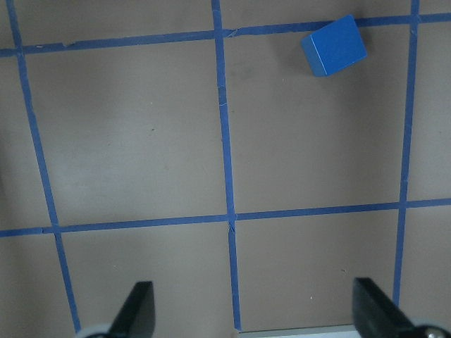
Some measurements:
The in-plane displacement between the gripper axis and the blue block seen at 332,48 amounts to 101 mm right and 164 mm up.
Depth-wise, along the approach, the blue block seen at 332,48 lies in front of the fingers by 211 mm.
